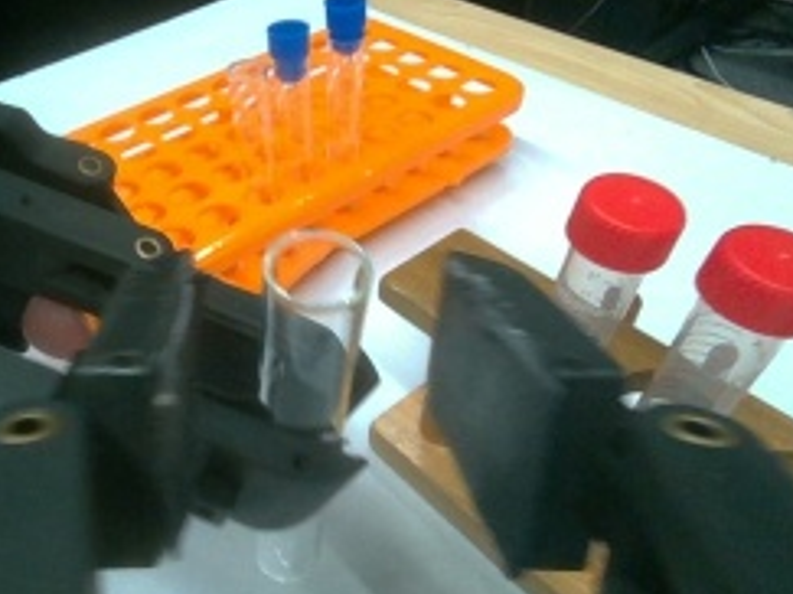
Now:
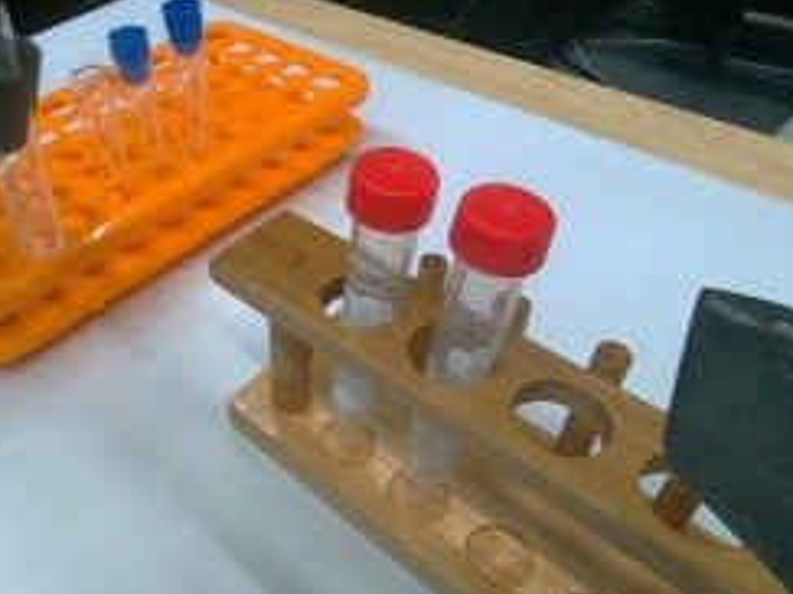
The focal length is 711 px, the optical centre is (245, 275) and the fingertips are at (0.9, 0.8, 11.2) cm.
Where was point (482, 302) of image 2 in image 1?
[701, 352]
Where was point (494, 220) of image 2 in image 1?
[765, 268]
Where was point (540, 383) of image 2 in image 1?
[778, 454]
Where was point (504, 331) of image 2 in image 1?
[738, 391]
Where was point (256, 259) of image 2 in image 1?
[430, 281]
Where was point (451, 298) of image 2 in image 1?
[676, 348]
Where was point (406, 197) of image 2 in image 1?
[646, 233]
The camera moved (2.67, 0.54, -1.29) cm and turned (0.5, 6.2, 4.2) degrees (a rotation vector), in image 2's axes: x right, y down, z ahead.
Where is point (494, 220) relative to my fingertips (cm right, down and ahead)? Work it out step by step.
Match in image 1: (765, 268)
Lens distortion: small
Corrected for the turn = (765, 268) rotated by (-0.5, -6.2, -4.2) degrees = (654, 242)
Disparity in x = 654 - 494 = 160 px
Pixels from centre = 654 - 245 = 409 px
Depth = (focal length * move right - pixels from centre * move ahead) / disparity = (711 * 2.67 - 409 * (-1.29)) / 160 = (1898.37 - (-527.61)) / 160 = 2425.98 / 160 = 15.2 cm
Right of the camera = (x - centre x) * depth / focal length = (494 - 245) * 15.2 / 711 = 5.3 cm
Down from the camera = (y - centre y) * depth / focal length = (220 - 275) * 15.2 / 711 = -1.2 cm
From the fingertips = (right, down, depth) - fingertips = (5.3, -1.2, 15.2) - (0.9, 0.8, 11.2) = (4.4, -2.0, 4.0) cm
If I closed now, would that point be between the fingertips? no
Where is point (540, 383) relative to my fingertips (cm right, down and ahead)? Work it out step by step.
Match in image 1: (778, 454)
Lens distortion: small
Corrected for the turn = (778, 454) rotated by (-0.5, -6.2, -4.2) degrees = (678, 414)
Disparity in x = 678 - 540 = 138 px
Pixels from centre = 678 - 245 = 433 px
Depth = (focal length * move right - pixels from centre * move ahead) / disparity = (711 * 2.67 - 433 * (-1.29)) / 138 = (1898.37 - (-558.57)) / 138 = 2456.94 / 138 = 17.8 cm
Right of the camera = (x - centre x) * depth / focal length = (540 - 245) * 17.8 / 711 = 7.4 cm
Down from the camera = (y - centre y) * depth / focal length = (383 - 275) * 17.8 / 711 = 2.7 cm
From the fingertips = (right, down, depth) - fingertips = (7.4, 2.7, 17.8) - (0.9, 0.8, 11.2) = (6.5, 1.9, 6.6) cm
If I closed now, would that point be between the fingertips? no
